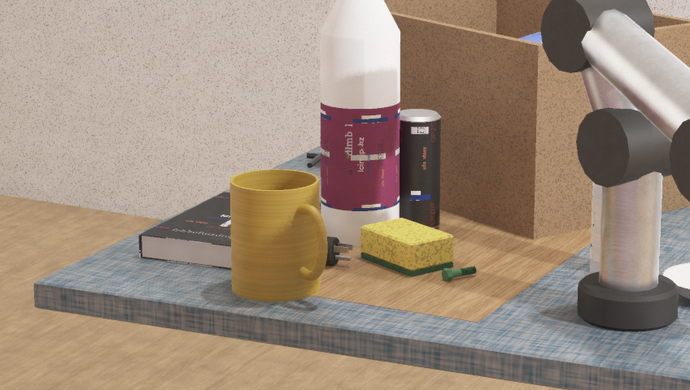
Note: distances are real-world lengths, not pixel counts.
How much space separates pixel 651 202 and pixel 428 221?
39.5 cm

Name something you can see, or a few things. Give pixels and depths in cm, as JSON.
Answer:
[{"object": "can", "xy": [420, 166], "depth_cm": 208.2}, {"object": "mug", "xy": [277, 235], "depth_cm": 184.3}]

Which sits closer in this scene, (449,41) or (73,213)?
(449,41)

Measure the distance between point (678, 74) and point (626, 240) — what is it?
235 mm

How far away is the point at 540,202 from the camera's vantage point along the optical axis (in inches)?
81.55

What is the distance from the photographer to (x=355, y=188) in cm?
203.6

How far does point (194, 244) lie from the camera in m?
1.983

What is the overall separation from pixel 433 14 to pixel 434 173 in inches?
14.66

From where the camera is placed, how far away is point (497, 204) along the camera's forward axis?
2120 millimetres

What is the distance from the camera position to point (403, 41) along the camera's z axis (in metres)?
2.222

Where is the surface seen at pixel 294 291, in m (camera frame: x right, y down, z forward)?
(-0.050, 0.097, 1.863)

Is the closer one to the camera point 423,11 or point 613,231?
point 613,231

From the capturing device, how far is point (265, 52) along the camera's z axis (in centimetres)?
496.2

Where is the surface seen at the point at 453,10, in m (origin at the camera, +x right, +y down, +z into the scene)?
(0.141, -0.241, 2.417)

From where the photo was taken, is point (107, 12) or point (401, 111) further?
point (107, 12)

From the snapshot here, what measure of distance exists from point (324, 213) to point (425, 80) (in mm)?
234

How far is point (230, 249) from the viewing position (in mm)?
1966

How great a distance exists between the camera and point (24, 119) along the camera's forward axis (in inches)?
213.45
